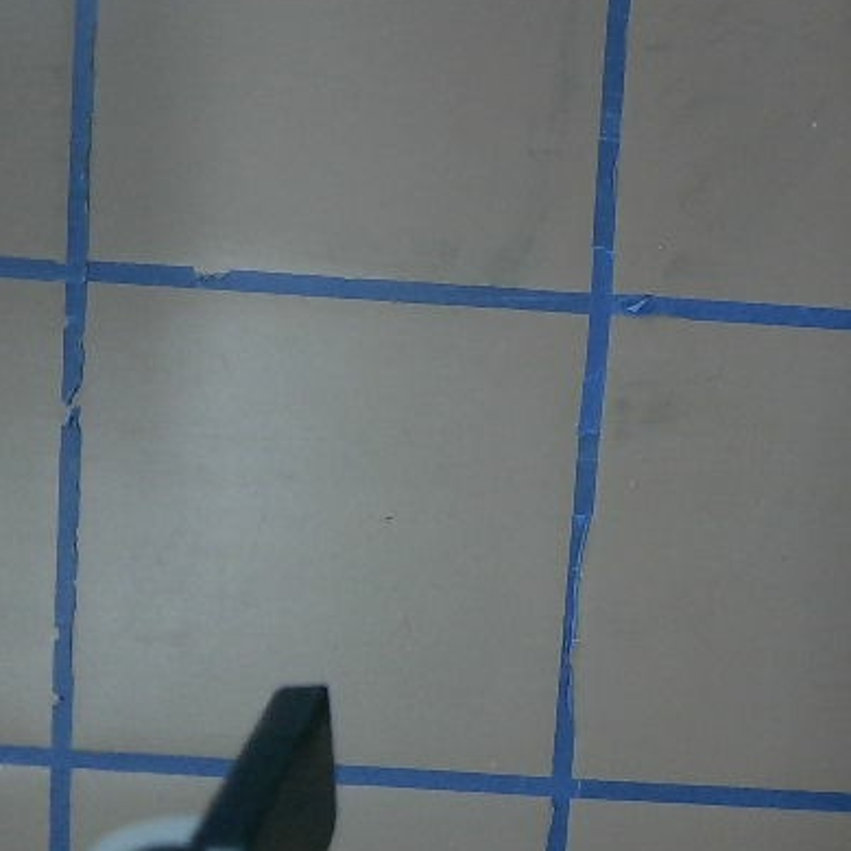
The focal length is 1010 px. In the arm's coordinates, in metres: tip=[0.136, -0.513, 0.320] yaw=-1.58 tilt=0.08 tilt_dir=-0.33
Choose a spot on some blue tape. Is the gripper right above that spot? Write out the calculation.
Blue tape: at (598, 306)
Spot straight below the gripper: (573, 446)
Offset right in the picture ≈ 0.013 m
Offset up in the picture ≈ 0.065 m
Picture right, in the arm's axes = (cos(yaw), sin(yaw)) = (cos(-1.58), sin(-1.58)) = (-0.009, -1.000)
Picture up, in the arm's axes = (-sin(yaw), cos(yaw)) = (1.000, -0.009)
Move = offset right × picture right + offset up × picture up = 0.013 × (-0.009, -1.000) + 0.065 × (1.000, -0.009) = (0.065, -0.014) m
New position = tip + move = (0.136, -0.513) + (0.065, -0.014) = (0.201, -0.527) m
Length of the move = √(0.065² + (-0.014)²) = 0.066 m
Lined up (within 0.02 m)? 0.066 ≥ 0.02, so no
